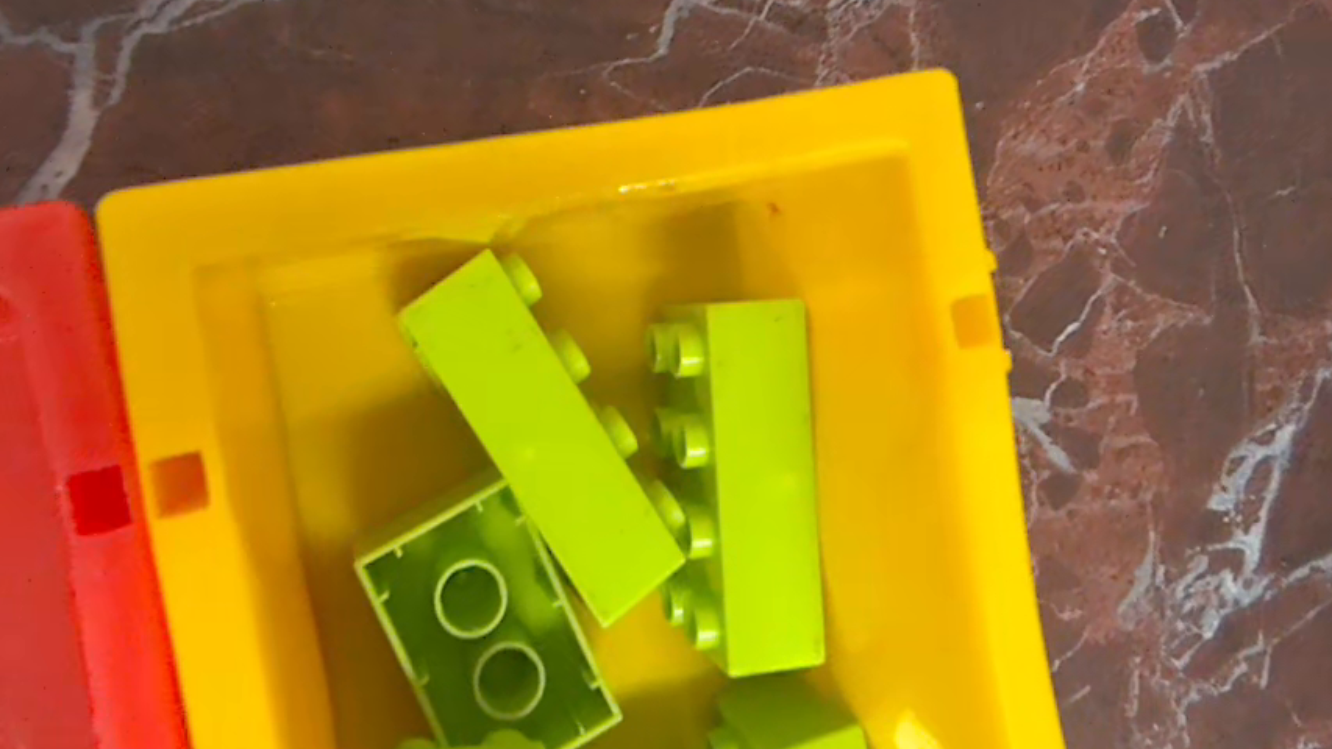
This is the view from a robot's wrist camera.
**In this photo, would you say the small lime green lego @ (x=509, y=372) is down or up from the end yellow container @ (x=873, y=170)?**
Down

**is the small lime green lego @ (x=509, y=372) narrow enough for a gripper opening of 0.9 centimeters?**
No

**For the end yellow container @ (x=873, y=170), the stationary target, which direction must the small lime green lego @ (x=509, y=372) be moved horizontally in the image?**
Right

